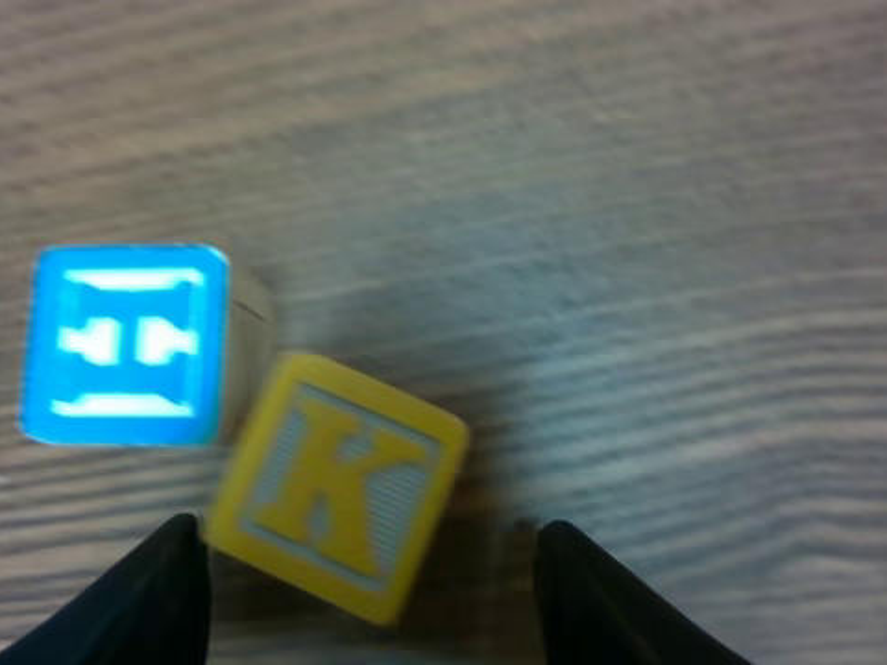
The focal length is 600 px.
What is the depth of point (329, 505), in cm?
8.4
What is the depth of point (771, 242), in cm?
11.6
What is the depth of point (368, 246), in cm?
12.2
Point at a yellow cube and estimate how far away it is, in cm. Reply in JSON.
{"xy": [331, 499], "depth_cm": 8.4}
